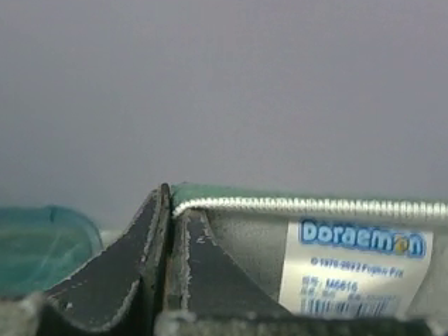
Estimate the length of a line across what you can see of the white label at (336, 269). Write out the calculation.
Actual size ≈ 3.5 cm
Opposite edges: (283, 264), (423, 278)
Apparent size = √((423 − 283)² + (278 − 264)²) = 141 px
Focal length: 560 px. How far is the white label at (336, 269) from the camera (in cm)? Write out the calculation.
Depth = focal length × actual size ÷ apparent size = 560 × 3.5 ÷ 141 = 13.9 cm
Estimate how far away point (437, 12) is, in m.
0.516
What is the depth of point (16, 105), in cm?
61.9
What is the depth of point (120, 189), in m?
0.725
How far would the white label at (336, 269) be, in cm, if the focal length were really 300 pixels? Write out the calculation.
Depth = focal length × actual size ÷ apparent size = 300 × 3.5 ÷ 141 = 7.4 cm
